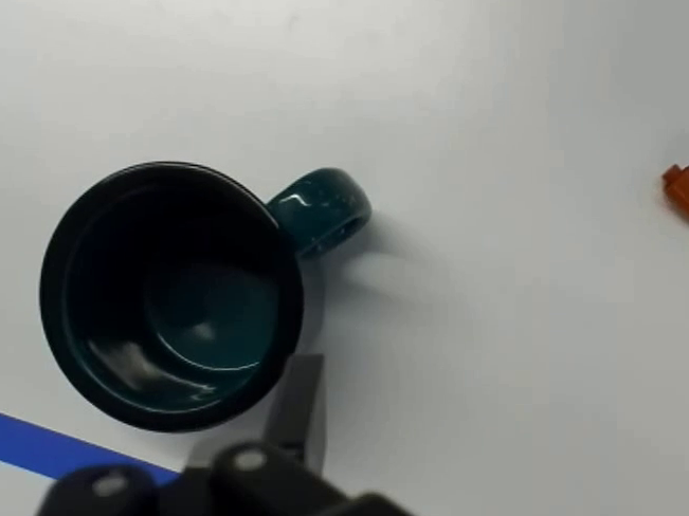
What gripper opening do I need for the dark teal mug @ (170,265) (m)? 0.100m
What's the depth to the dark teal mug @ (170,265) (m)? 0.374m
